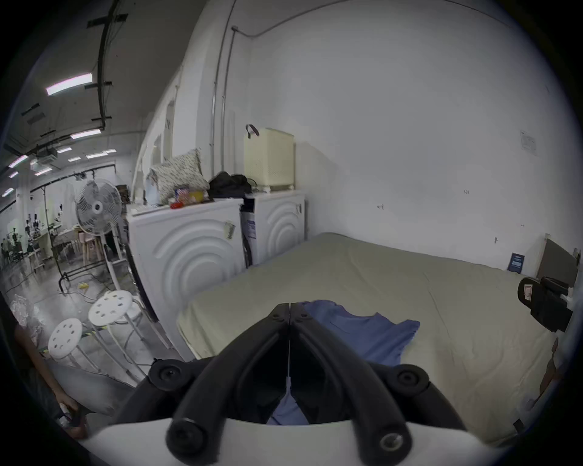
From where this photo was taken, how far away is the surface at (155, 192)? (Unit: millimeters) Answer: approx. 748 millimeters
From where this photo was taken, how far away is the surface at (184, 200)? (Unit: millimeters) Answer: approx. 709 millimeters
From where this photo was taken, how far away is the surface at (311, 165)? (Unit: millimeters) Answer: approx. 1408 millimeters
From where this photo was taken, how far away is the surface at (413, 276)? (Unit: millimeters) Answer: approx. 695 millimeters
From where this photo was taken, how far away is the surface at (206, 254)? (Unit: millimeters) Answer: approx. 737 millimeters
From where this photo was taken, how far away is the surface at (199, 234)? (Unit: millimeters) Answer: approx. 693 millimeters
